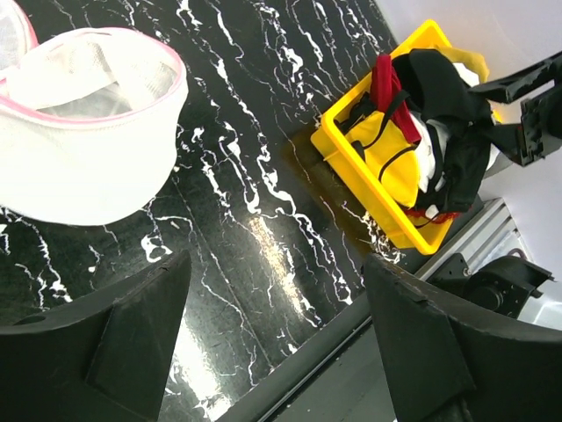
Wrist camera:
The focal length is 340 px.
> If the end effector travels 100 mm straight along where it's pointed, does it stop short of the yellow basket @ x=399, y=226? Reply YES or NO.
YES.
> Sideways adjustment for the yellow basket @ x=399, y=226? Tell me briefly.
My estimate is 165 mm to the right.
> Do you need to move left to be aligned with the laundry bag @ x=92, y=100? Reply YES or NO.
YES.
> Given the gripper's current pointing direction, how far ahead of the fingertips is the laundry bag @ x=92, y=100? Tell me briefly.
208 mm along the approach axis.
